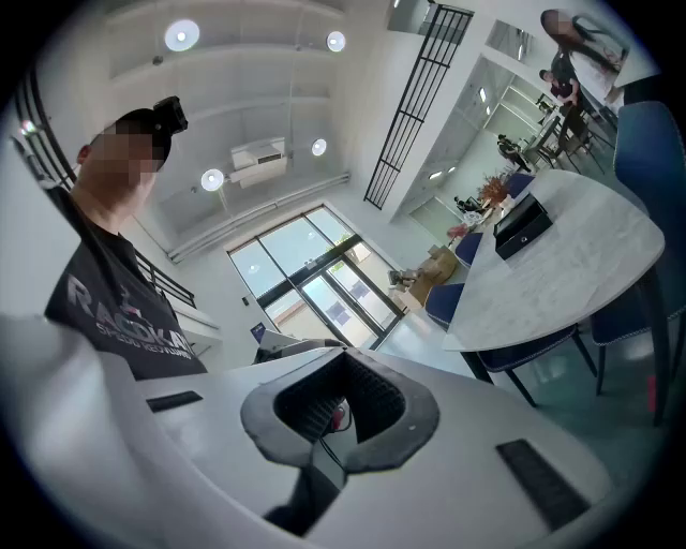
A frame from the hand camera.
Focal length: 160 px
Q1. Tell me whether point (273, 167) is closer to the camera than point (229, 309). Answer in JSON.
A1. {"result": false}

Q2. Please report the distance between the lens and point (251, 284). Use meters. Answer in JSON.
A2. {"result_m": 3.70}

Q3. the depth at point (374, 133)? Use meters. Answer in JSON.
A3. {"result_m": 3.74}

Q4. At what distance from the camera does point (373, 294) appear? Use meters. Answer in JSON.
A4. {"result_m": 4.21}

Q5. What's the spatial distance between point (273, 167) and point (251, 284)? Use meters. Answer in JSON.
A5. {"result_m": 3.16}

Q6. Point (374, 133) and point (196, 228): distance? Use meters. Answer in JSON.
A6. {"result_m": 5.49}

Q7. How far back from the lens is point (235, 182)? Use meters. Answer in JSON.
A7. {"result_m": 3.47}

